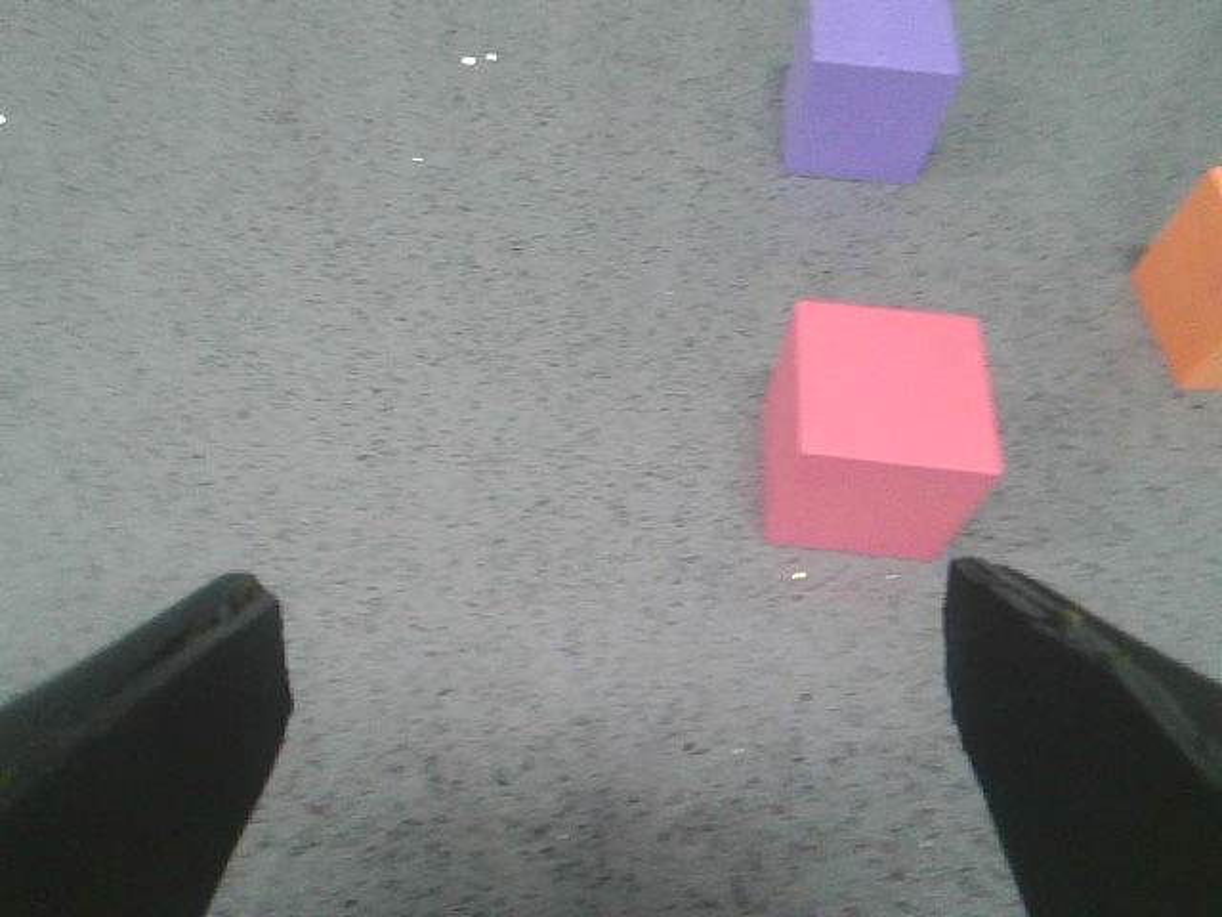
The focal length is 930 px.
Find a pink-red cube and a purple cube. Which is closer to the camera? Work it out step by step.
Pink-red cube: pixel (884, 459), depth ≈ 27.7 cm
Purple cube: pixel (875, 71), depth ≈ 38.9 cm
Depths: 27.7 < 38.9
Closer to the camera: pink-red cube
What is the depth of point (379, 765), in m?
0.276
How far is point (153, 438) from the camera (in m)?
0.336
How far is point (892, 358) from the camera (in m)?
0.298
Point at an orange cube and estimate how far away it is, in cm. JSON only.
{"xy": [1177, 276], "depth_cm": 37.9}
